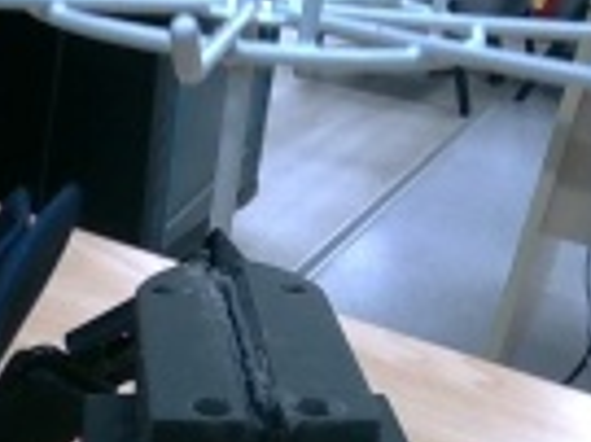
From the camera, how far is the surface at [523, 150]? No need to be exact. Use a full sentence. The camera is separated from the surface at [523, 150] by 296 cm.
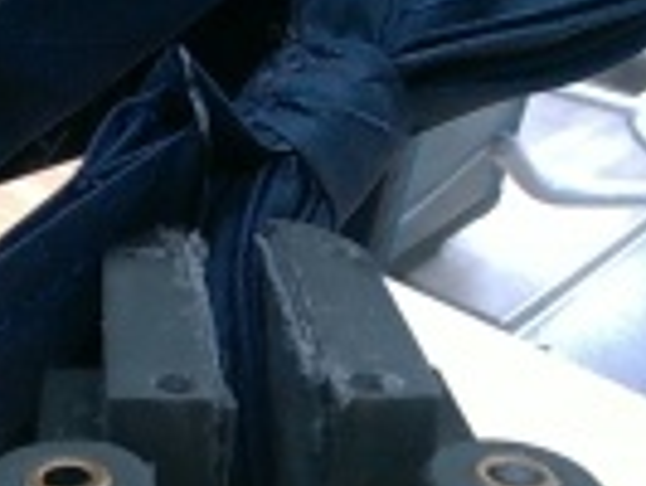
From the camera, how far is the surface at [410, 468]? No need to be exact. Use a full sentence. The camera is separated from the surface at [410, 468] by 7 cm.
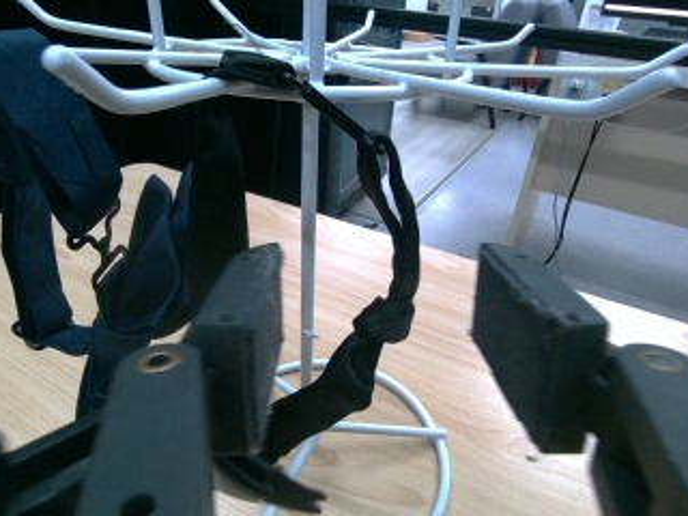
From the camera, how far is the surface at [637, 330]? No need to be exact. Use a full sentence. The camera is separated from the surface at [637, 330] by 37 cm.
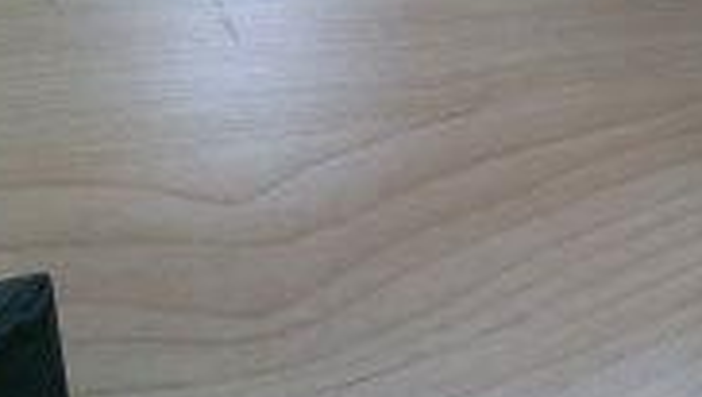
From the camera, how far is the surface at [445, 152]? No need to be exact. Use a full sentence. The camera is separated from the surface at [445, 152] by 17 cm.
